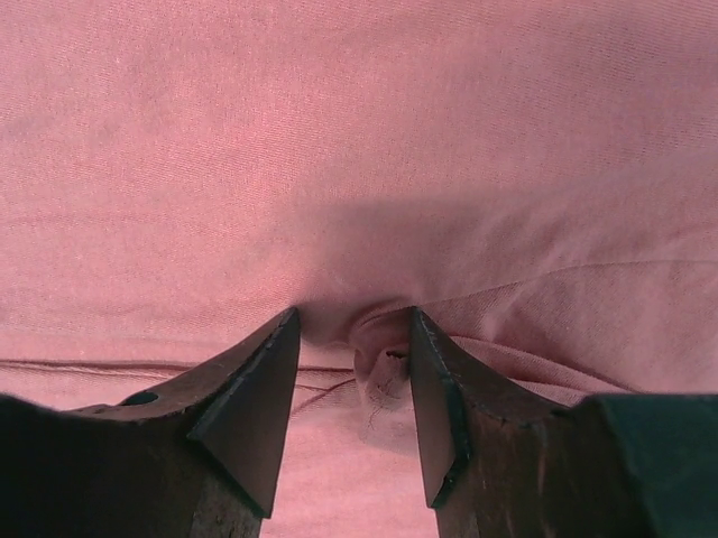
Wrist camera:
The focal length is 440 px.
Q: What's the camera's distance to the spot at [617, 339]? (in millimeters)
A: Around 152 mm.
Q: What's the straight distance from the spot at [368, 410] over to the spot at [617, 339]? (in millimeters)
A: Around 91 mm.
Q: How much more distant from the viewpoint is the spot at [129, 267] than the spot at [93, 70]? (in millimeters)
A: Around 26 mm.
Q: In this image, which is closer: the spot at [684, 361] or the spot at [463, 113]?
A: The spot at [463, 113].
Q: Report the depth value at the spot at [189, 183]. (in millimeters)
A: Around 140 mm.
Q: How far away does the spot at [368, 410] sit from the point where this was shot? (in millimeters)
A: Around 159 mm.
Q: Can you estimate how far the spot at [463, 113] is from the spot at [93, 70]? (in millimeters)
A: Around 109 mm.
